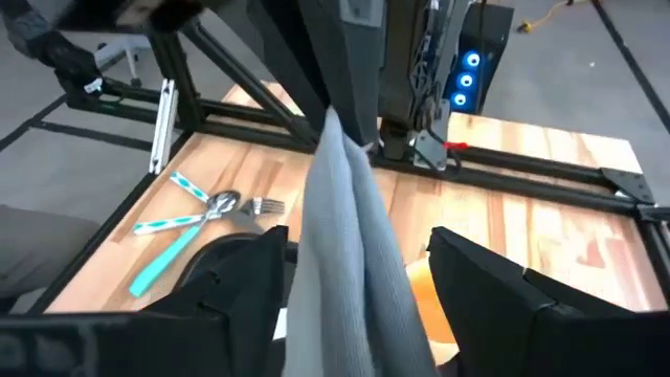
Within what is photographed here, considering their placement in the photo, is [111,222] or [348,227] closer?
[348,227]

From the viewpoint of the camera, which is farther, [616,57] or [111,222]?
[616,57]

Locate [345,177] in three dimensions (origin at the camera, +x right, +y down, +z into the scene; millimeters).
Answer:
(4, -3, 99)

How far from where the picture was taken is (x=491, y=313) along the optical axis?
7.4 cm

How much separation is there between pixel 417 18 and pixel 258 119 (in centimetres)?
35.2

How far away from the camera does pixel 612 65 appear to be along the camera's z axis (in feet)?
7.972

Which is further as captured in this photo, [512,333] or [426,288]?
[426,288]

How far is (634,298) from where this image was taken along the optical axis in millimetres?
419

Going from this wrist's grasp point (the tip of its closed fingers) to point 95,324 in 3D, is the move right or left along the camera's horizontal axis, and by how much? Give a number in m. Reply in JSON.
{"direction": "left", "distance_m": 0.034}

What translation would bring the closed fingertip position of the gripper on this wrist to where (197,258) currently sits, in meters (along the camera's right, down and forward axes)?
(-0.183, 0.073, 0.321)

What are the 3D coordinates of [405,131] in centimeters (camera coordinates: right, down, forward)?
(10.9, -8.2, 51.0)

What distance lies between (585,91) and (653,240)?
2.246m

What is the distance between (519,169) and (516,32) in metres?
2.797

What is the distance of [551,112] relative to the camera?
6.790 ft

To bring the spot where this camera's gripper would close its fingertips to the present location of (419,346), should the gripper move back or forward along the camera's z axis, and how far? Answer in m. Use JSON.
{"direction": "back", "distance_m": 0.020}

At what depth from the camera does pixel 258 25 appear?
100 millimetres

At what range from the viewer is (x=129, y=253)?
1.491 ft

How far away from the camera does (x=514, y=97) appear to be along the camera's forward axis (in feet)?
7.107

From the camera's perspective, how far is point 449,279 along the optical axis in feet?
0.303

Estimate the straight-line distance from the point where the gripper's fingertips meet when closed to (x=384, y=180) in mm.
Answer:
444

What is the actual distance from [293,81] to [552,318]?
88 mm

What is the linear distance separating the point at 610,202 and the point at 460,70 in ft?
4.828

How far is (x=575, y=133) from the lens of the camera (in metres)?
0.619

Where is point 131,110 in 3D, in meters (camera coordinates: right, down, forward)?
(-0.383, -0.144, 0.642)

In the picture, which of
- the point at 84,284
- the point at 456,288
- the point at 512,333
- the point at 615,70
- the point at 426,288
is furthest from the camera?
the point at 615,70

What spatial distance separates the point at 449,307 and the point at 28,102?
2717 mm

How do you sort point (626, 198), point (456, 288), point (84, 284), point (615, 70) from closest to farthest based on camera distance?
point (456, 288) → point (84, 284) → point (626, 198) → point (615, 70)
